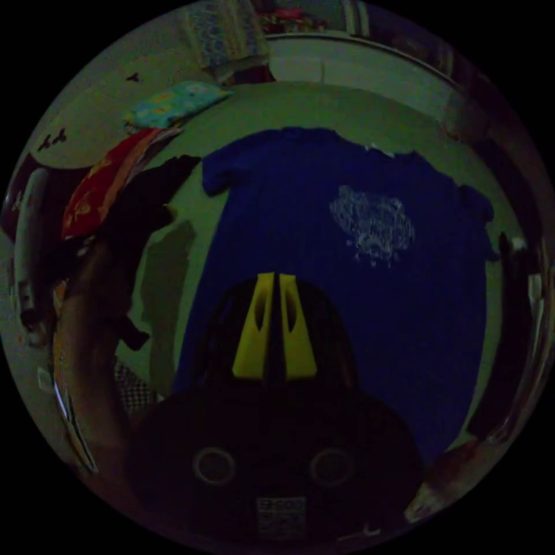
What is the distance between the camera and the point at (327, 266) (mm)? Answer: 197 mm
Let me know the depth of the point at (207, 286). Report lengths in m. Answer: 0.21 m
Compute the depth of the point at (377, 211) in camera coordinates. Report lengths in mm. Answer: 207 mm
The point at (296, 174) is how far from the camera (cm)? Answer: 24 cm
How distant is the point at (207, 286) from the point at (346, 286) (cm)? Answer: 18 cm
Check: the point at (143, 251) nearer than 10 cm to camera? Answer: nope
